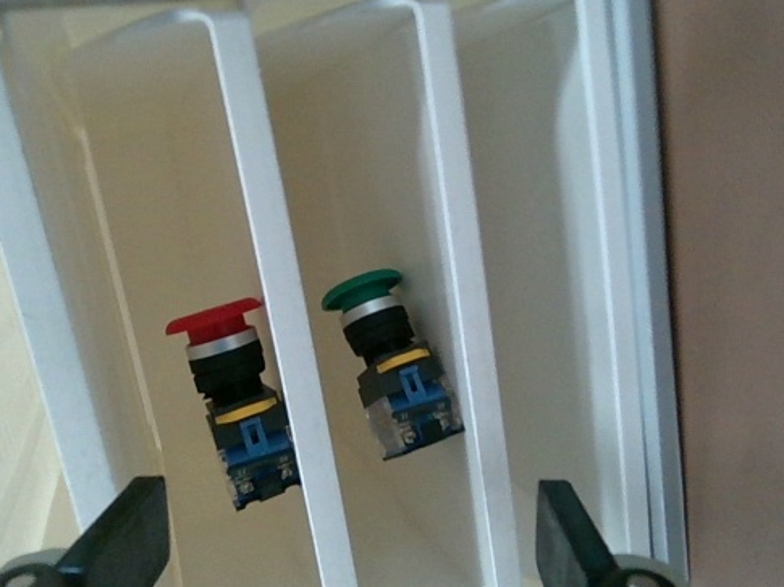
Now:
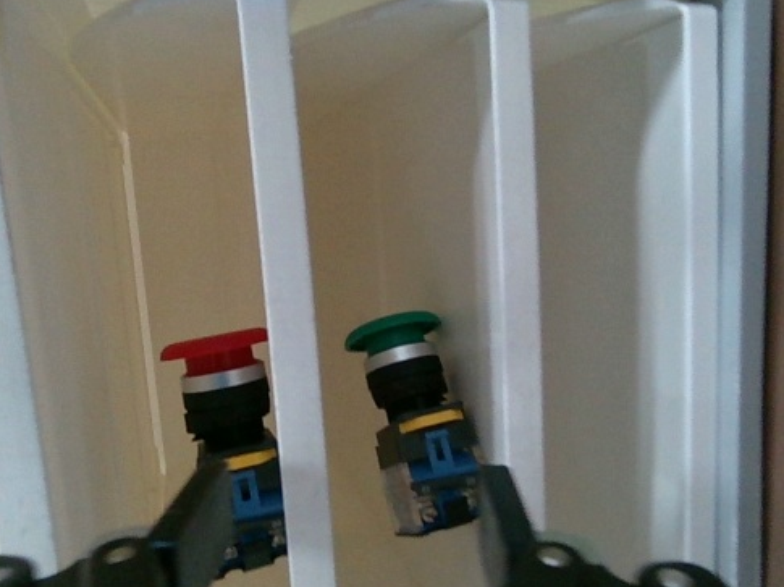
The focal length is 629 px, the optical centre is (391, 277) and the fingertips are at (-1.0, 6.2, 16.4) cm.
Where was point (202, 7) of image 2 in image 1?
[178, 34]
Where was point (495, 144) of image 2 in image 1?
[432, 125]
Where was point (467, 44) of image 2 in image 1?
[400, 38]
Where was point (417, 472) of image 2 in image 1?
[396, 404]
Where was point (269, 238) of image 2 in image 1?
[257, 222]
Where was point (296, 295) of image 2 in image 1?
[284, 267]
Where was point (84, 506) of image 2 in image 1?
[120, 457]
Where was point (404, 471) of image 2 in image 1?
[385, 404]
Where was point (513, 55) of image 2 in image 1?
[440, 51]
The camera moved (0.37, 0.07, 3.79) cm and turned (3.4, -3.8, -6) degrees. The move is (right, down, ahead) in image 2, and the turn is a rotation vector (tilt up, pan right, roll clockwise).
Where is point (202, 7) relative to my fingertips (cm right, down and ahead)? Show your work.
Match in image 1: (178, 34)
Lens distortion: small
Without the rotation = (178, 34) rotated by (-3.4, 3.8, 6) degrees = (251, 62)
Disparity in y = 62 - 7 = 55 px
Pixels from centre = 62 - 277 = -215 px
Depth = (focal length * move down - pixels from centre * move ahead) / disparity = (629 * 0.07 - (-215) * 3.79) / 55 = (44.03 - (-814.85)) / 55 = 858.88 / 55 = 15.6 cm
Right of the camera = (x - centre x) * depth / focal length = (202 - 391) * 15.6 / 629 = -4.7 cm
Down from the camera = (y - centre y) * depth / focal length = (7 - 277) * 15.6 / 629 = -6.7 cm
Offset = (right, down, depth) - fingertips = (-4.7, -6.7, 15.6) - (-1.0, 6.2, 16.4) = (-3.7, -12.9, -0.8) cm
Between the fingers? no
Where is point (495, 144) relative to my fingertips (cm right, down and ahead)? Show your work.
Match in image 1: (432, 125)
Lens distortion: small
Without the rotation = (432, 125) rotated by (-3.4, 3.8, 6) degrees = (487, 170)
Disparity in y = 170 - 144 = 26 px
Pixels from centre = 170 - 277 = -107 px
Depth = (focal length * move down - pixels from centre * move ahead) / disparity = (629 * 0.07 - (-107) * 3.79) / 26 = (44.03 - (-405.53)) / 26 = 449.56 / 26 = 17.3 cm
Right of the camera = (x - centre x) * depth / focal length = (495 - 391) * 17.3 / 629 = 2.9 cm
Down from the camera = (y - centre y) * depth / focal length = (144 - 277) * 17.3 / 629 = -3.7 cm
Offset = (right, down, depth) - fingertips = (2.9, -3.7, 17.3) - (-1.0, 6.2, 16.4) = (3.9, -9.9, 0.9) cm
Between the fingers? no
